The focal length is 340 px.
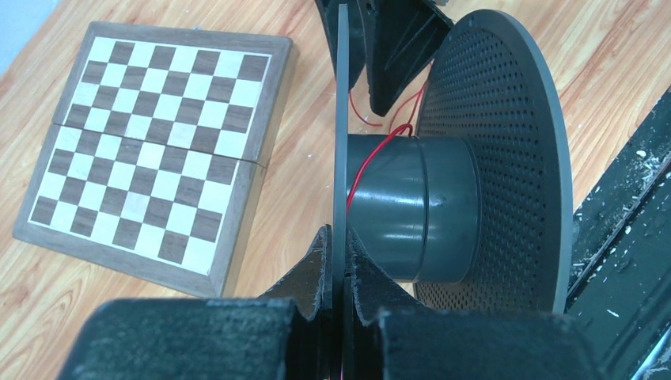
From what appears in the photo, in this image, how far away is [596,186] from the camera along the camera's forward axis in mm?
314

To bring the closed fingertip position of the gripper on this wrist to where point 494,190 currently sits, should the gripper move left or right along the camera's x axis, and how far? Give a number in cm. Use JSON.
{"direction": "right", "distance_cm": 6.3}

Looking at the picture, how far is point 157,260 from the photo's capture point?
0.352 meters

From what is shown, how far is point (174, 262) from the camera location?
34.8 cm

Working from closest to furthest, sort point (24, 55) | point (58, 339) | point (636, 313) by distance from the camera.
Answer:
point (636, 313) < point (58, 339) < point (24, 55)

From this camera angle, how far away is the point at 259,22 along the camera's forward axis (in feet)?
1.350

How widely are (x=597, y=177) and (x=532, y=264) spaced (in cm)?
25.6

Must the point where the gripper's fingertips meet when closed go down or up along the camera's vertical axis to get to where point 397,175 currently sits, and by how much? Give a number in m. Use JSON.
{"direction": "up", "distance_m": 0.025}

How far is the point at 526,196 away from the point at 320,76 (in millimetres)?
309

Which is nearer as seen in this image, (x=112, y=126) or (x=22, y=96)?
(x=112, y=126)

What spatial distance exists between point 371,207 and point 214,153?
0.857ft

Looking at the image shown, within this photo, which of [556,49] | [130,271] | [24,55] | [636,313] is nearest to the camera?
[636,313]

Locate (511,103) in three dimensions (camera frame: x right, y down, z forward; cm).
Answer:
(6.3, -3.3, 12.6)

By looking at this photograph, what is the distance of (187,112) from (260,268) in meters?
0.191

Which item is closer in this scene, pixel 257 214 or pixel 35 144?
pixel 257 214

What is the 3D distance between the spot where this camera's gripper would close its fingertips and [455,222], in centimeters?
5.2

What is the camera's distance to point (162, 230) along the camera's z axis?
1.173 feet

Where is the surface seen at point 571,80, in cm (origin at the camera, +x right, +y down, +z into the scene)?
(22.0, -10.8, 32.3)

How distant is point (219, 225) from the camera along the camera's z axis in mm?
344

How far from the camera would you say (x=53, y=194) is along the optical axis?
0.398 m

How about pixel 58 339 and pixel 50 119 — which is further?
pixel 50 119

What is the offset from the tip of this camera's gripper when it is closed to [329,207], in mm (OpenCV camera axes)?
(-11, -3, 200)

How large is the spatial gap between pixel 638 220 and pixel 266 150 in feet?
1.138

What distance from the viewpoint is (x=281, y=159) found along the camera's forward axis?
14.61 inches

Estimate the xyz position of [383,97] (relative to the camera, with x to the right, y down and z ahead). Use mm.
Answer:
(31, -71, 254)

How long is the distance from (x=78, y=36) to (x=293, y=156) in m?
0.378

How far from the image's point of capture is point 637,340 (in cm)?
27.2
